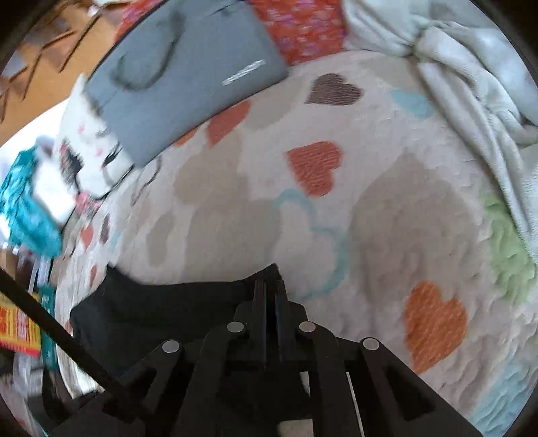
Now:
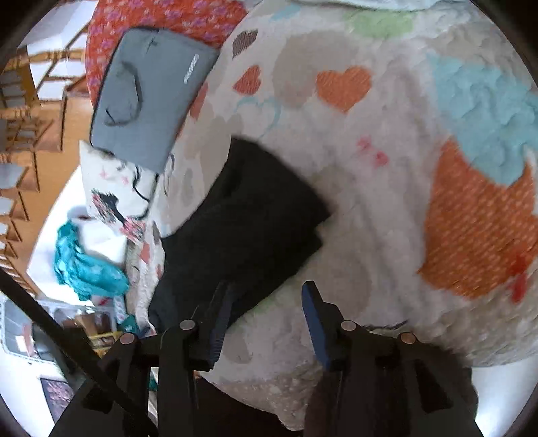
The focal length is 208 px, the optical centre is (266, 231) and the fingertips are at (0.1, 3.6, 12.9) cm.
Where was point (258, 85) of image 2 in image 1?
[327, 187]
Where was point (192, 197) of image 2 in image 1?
[161, 260]
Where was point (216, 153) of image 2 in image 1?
[216, 238]
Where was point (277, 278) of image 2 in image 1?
out of view
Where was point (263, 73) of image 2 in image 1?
[344, 171]
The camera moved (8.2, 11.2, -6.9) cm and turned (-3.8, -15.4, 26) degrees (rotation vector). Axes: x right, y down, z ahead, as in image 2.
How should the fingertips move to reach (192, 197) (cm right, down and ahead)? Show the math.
Same point in image 1: (161, 260)
Lens distortion: too large to triangulate
Depth ~ 32.6 cm
Right of the camera ~ -12.3 cm
Down from the camera ~ -5.7 cm
Offset = (right, down, depth) - fingertips = (-12.3, -5.7, 32.6) - (0.1, 3.6, 12.9) = (-12.4, -9.3, 19.7) cm
Between the fingers? no
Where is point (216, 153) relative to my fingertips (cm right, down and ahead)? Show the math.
Same point in image 1: (216, 238)
Lens distortion: too large to triangulate
Depth ~ 27.8 cm
Right of the camera ~ -7.2 cm
Down from the camera ~ -11.3 cm
Offset = (right, down, depth) - fingertips = (-7.2, -11.3, 27.8) - (0.1, 3.6, 12.9) = (-7.3, -14.9, 14.9) cm
Between the fingers? no
